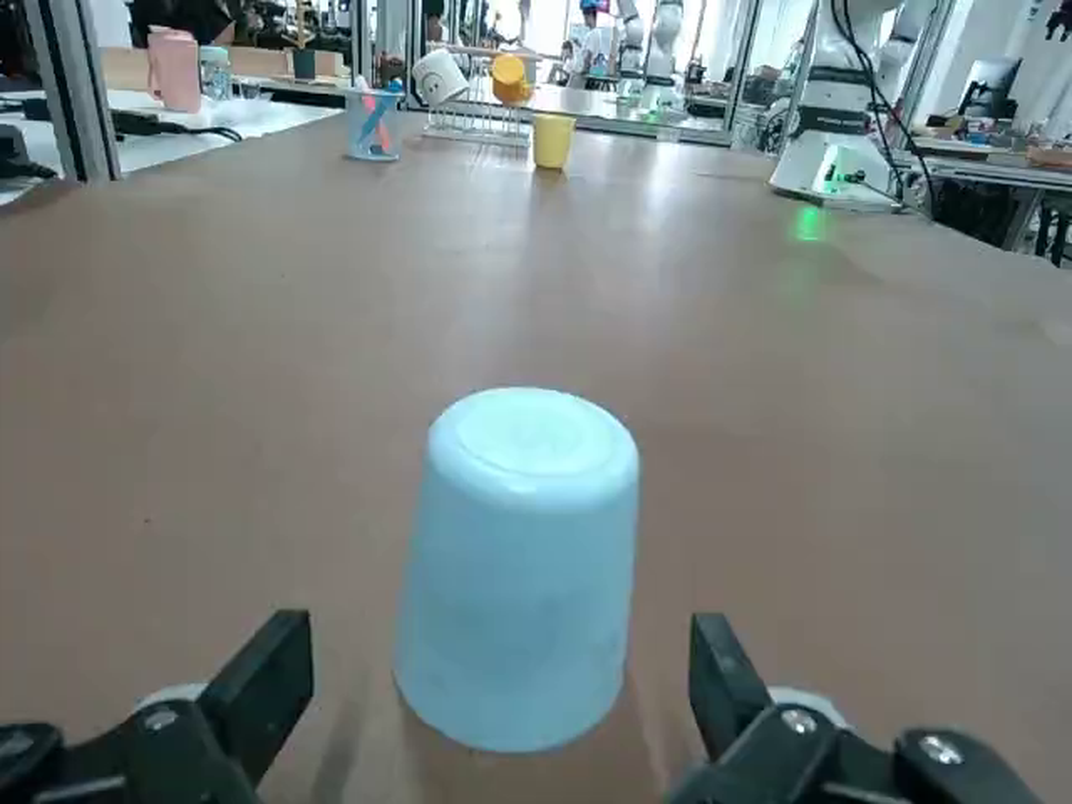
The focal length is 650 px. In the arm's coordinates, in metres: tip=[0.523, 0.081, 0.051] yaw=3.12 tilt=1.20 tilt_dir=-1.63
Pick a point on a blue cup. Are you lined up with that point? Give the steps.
Blue cup: at (523, 572)
Going straight down, the gripper lands at: (493, 764)
Gap right in the picture ≈ 0.004 m
Gap up in the picture ≈ 0.012 m
Picture right, in the arm's axes = (cos(yaw), sin(yaw)) = (cos(3.12), sin(3.12)) = (-1.000, 0.022)
Picture up, in the arm's axes = (-sin(yaw), cos(yaw)) = (-0.022, -1.000)
Move = gap right × picture right + gap up × picture up = 0.004 × (-1.000, 0.022) + 0.012 × (-0.022, -1.000) = (-0.004, -0.012) m
Goal = tip + move = (0.523, 0.081) + (-0.004, -0.012) = (0.519, 0.069) m
Distance to move = √((-0.004)² + (-0.012)²) = 0.013 m
Lined up (within 0.02 m)? 0.013 < 0.02, so yes
